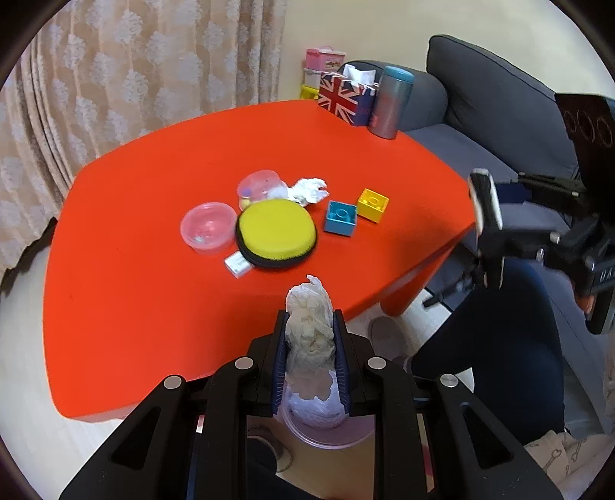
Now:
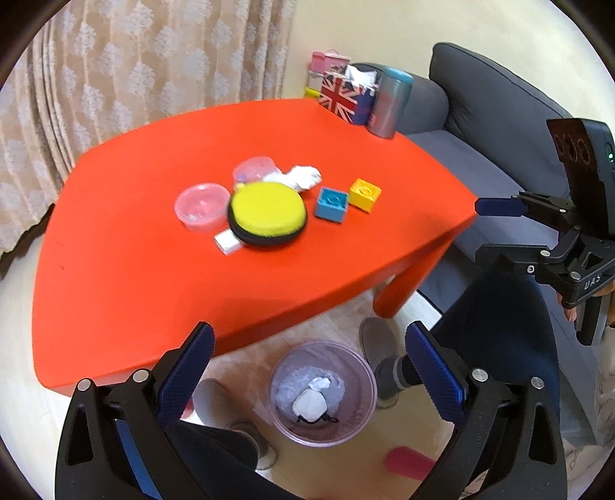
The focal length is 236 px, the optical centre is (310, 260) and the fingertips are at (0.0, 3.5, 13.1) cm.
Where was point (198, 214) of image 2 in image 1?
[205, 236]
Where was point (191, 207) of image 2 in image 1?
[197, 229]
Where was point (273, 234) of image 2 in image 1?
[284, 257]
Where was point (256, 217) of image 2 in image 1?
[266, 240]
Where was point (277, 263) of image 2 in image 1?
[289, 283]
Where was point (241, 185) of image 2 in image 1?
[247, 201]
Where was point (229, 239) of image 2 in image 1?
[239, 262]
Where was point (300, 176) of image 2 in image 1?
[306, 190]
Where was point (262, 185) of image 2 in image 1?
[269, 203]
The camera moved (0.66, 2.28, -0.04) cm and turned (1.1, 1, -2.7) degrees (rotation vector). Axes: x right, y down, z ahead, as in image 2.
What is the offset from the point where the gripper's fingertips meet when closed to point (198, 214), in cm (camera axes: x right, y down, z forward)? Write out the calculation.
Match in image 1: (205, 236)
Lens distortion: too large to triangulate
Estimated depth ≈ 23.4 cm
Right of the camera ≈ -12.2 cm
Down from the camera ≈ -5.1 cm
From the fingertips = (right, down, depth) - fingertips = (-12.2, -5.1, 23.4) - (0.0, 3.5, 13.1) = (-12.2, -8.6, 10.3) cm
Would the fingertips close on that exact spot? no
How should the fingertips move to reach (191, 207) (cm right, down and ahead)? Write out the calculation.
Match in image 1: (197, 229)
Lens distortion: too large to triangulate
Estimated depth ≈ 23.0 cm
Right of the camera ≈ -12.9 cm
Down from the camera ≈ -5.8 cm
From the fingertips = (right, down, depth) - fingertips = (-12.9, -5.8, 23.0) - (0.0, 3.5, 13.1) = (-12.9, -9.3, 9.9) cm
Would the fingertips close on that exact spot? no
